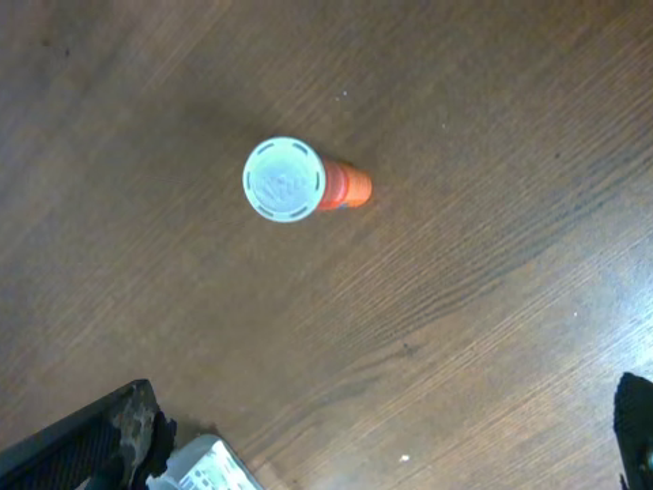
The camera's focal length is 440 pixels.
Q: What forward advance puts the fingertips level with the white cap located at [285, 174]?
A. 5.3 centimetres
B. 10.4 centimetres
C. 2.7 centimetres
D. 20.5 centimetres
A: B.
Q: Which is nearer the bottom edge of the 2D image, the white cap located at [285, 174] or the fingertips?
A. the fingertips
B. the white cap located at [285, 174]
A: A.
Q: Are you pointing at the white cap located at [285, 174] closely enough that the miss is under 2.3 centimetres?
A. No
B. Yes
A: A.
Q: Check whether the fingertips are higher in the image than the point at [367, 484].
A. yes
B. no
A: A.
